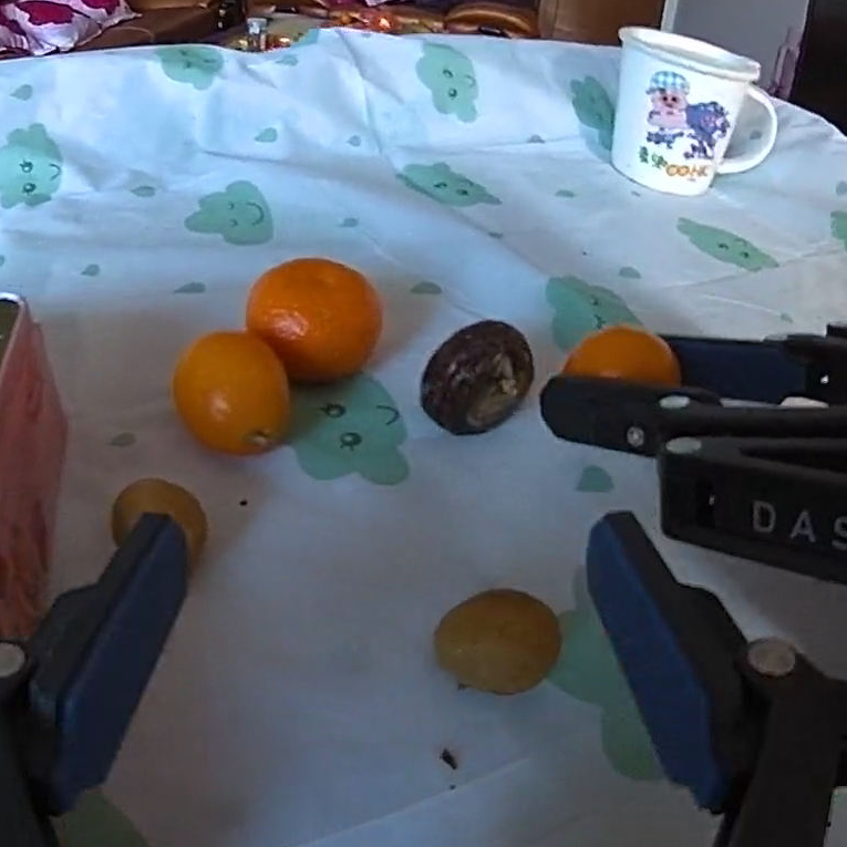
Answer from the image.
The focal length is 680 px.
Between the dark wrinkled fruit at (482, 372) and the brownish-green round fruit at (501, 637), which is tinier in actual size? The brownish-green round fruit
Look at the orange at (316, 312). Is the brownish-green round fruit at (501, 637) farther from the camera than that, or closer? Closer
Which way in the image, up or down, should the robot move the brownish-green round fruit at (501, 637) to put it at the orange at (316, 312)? Up
